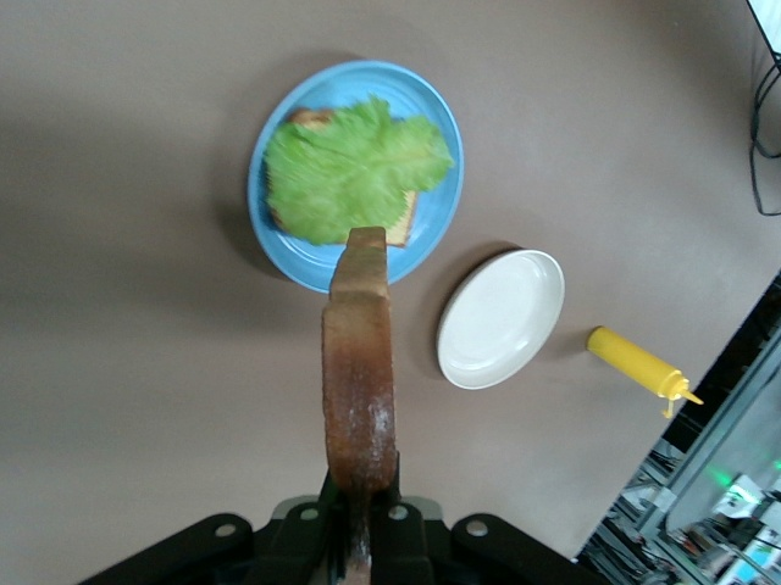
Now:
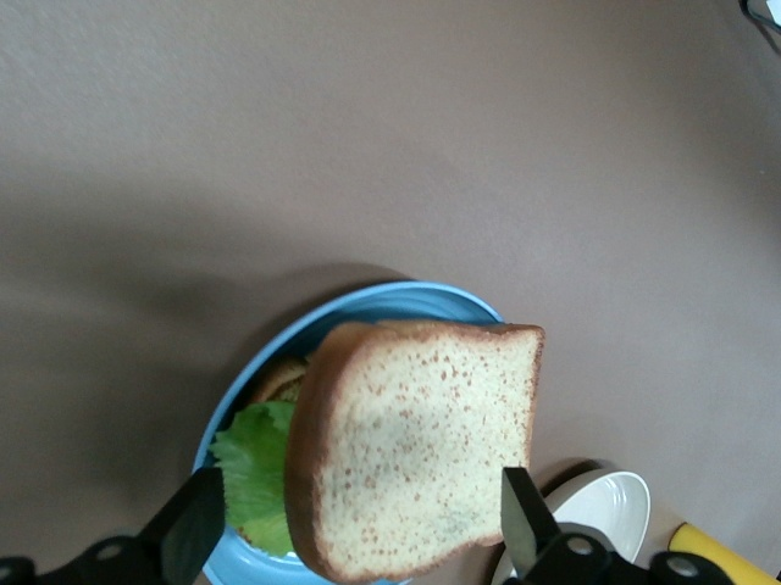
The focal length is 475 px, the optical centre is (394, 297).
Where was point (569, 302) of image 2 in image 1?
[501, 111]
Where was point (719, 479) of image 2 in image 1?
[631, 296]
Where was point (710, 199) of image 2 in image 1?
[625, 42]
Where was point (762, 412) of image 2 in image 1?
[672, 246]
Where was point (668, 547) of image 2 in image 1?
[585, 345]
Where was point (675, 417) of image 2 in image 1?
[591, 230]
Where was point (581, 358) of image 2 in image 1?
[511, 160]
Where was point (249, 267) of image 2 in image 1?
[281, 45]
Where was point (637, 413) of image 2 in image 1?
[558, 218]
